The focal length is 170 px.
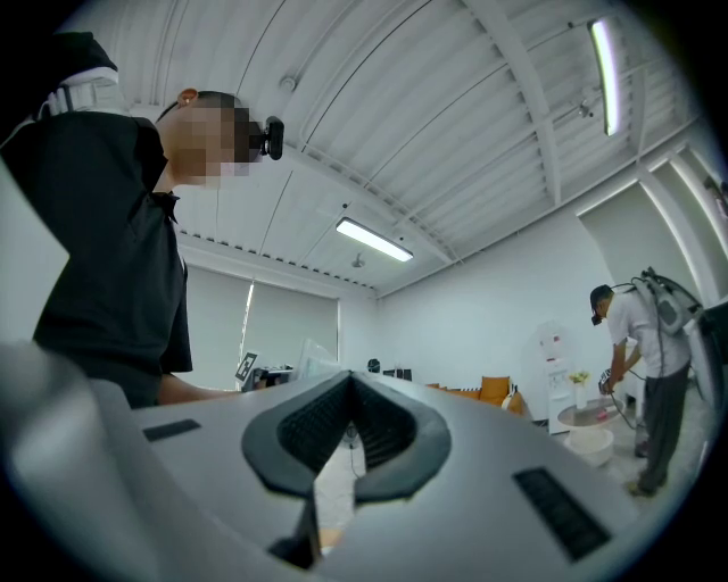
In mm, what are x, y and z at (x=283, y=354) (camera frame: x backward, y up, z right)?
(-2828, -1188, -1294)

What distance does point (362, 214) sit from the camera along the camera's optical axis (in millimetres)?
2158

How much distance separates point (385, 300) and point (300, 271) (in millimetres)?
2166

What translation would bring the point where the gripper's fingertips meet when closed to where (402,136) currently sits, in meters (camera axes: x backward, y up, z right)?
(-1.161, 1.484, 0.445)

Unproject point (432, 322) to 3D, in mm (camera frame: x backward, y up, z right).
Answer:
(-3070, -654, 1477)

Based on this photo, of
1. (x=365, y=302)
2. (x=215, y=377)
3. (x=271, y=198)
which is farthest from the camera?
(x=365, y=302)

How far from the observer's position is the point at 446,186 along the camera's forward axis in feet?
5.737

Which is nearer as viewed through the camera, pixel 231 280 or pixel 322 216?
pixel 322 216

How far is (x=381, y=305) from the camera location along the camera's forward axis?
4.279 m

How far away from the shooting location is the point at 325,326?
3516 millimetres

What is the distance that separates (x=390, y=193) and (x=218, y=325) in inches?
127.79

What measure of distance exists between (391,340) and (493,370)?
7.010 feet

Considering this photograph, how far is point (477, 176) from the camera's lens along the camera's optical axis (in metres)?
1.564

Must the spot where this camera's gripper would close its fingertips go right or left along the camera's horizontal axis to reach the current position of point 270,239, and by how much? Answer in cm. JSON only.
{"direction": "left", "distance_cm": 134.6}

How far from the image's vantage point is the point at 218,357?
2.203 metres

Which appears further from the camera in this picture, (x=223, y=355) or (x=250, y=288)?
(x=250, y=288)

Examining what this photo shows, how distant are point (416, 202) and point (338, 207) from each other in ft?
3.320

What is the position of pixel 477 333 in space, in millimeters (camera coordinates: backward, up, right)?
(-2369, -735, 1962)

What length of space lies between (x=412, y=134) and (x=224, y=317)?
11.721 feet

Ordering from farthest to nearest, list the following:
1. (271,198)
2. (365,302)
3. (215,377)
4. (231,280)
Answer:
1. (365,302)
2. (231,280)
3. (215,377)
4. (271,198)

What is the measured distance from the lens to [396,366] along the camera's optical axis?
3316mm

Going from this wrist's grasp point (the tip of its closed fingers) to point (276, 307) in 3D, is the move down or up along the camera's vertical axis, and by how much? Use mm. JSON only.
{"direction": "down", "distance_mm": 311}

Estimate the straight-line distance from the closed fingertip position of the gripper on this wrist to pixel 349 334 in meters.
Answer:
3.581

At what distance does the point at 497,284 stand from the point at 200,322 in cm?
482.2

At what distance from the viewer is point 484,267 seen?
2500 mm

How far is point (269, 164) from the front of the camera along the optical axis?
1.424 metres

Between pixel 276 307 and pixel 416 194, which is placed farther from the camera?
pixel 276 307
